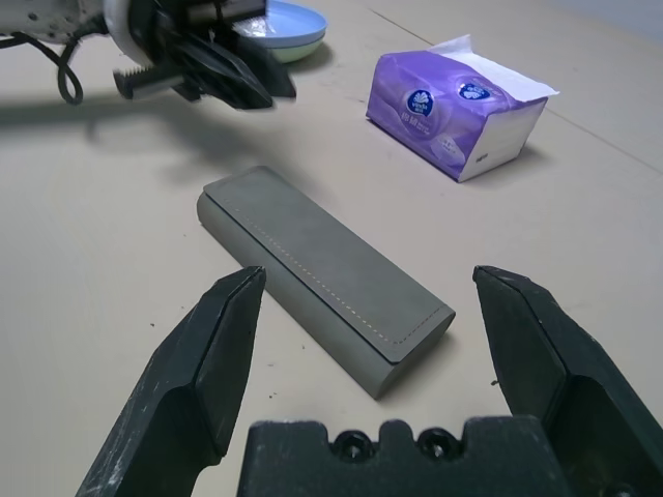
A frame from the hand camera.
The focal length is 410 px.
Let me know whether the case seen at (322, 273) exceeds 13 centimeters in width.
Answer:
no
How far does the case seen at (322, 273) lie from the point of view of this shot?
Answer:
0.203 meters
